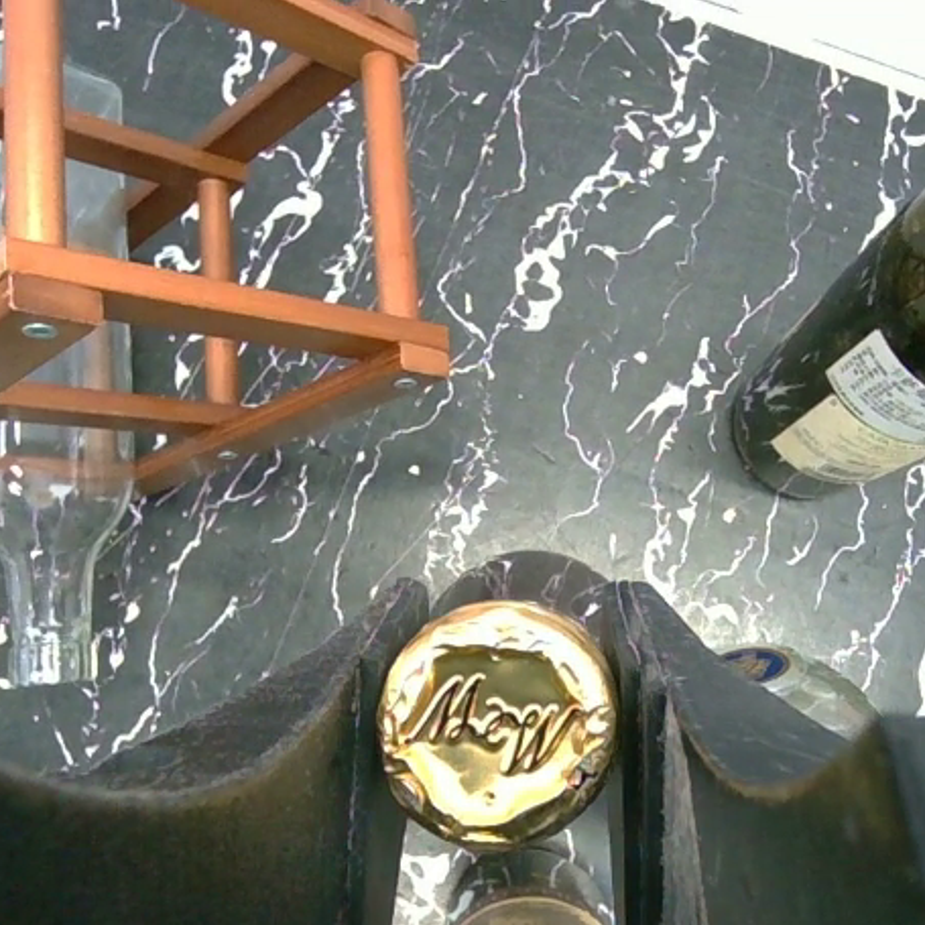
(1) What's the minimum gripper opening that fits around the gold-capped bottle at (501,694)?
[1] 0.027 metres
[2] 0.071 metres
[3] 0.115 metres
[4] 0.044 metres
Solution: [1] 0.027 metres
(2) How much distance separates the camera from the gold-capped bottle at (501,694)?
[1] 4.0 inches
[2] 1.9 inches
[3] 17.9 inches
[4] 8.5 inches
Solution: [1] 4.0 inches
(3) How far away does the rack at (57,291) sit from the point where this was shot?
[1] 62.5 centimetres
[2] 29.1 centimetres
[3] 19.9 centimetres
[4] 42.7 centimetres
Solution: [3] 19.9 centimetres
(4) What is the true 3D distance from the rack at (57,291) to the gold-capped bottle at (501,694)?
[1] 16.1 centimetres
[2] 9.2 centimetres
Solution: [1] 16.1 centimetres
